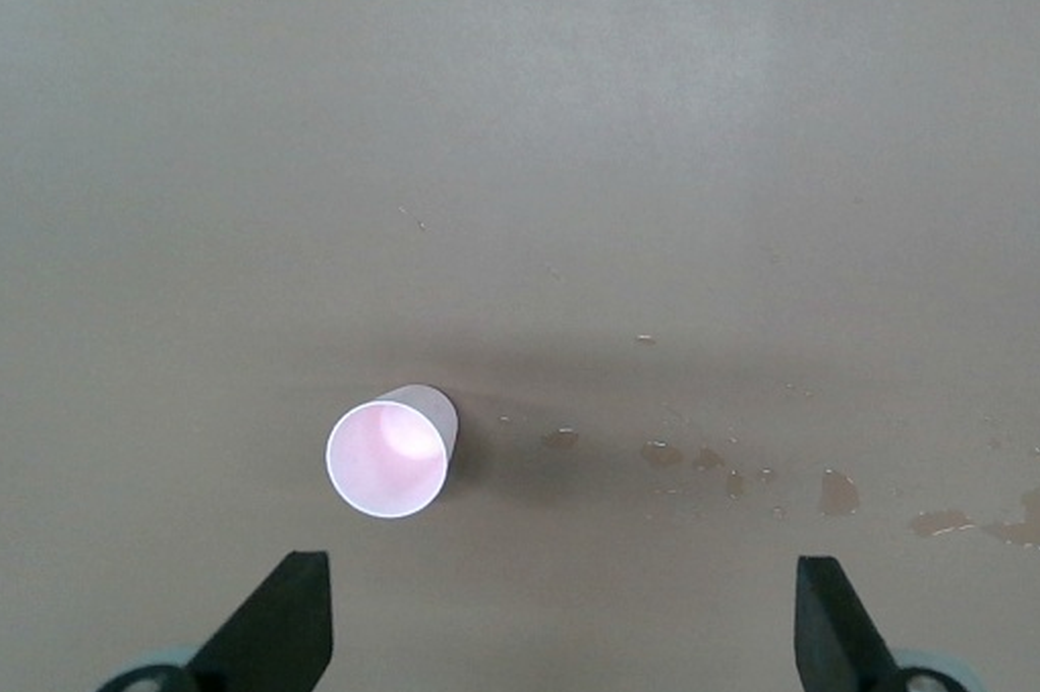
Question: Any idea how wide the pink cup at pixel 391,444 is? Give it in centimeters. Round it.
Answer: approximately 9 cm

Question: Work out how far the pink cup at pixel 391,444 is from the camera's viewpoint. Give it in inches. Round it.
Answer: approximately 22 in

